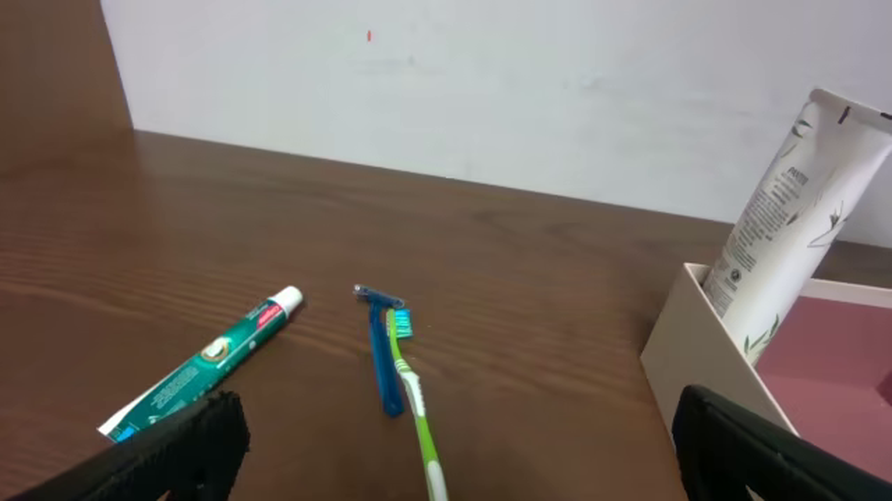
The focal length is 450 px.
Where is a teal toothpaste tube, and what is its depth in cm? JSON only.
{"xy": [200, 375], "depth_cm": 28.3}
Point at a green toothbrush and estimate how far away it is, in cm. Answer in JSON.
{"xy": [397, 315], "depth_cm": 35.7}
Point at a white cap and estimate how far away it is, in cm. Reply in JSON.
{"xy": [289, 297], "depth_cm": 34.7}
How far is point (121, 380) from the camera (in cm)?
29.2
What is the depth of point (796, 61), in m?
0.49
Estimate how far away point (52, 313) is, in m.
0.34
